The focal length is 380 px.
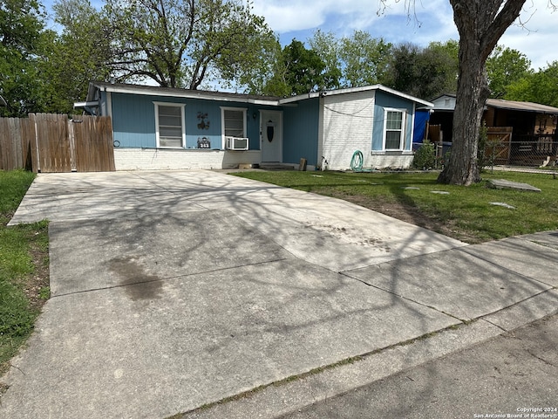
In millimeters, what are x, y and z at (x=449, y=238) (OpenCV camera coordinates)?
(2465, 422, 5438)

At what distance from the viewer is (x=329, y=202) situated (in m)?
7.43

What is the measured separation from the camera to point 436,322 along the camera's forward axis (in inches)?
122

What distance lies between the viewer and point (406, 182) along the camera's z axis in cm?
1090

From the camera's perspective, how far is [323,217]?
618 cm

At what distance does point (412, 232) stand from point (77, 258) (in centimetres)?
448

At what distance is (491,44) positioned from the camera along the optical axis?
360 inches

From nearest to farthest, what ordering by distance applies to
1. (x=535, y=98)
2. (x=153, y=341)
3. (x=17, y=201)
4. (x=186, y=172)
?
(x=153, y=341) < (x=17, y=201) < (x=186, y=172) < (x=535, y=98)

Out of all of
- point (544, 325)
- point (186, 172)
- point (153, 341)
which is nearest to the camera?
point (153, 341)

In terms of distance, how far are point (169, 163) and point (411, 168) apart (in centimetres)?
1017

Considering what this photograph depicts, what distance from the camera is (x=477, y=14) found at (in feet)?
29.4

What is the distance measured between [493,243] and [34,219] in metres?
6.40

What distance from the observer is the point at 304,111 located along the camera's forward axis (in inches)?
590

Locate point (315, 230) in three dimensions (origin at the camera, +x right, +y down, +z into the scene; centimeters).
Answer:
(53, 30, 546)

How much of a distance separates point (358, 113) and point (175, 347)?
13.6 m

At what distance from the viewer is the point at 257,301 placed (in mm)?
3270

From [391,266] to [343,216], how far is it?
2157 mm

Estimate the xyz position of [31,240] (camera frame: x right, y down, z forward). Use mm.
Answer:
(-2915, 365, 4434)

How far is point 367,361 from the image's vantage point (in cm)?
253

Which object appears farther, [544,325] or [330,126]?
[330,126]

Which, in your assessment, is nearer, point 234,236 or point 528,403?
point 528,403

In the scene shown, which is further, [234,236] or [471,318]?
[234,236]

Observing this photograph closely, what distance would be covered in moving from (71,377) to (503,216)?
692cm
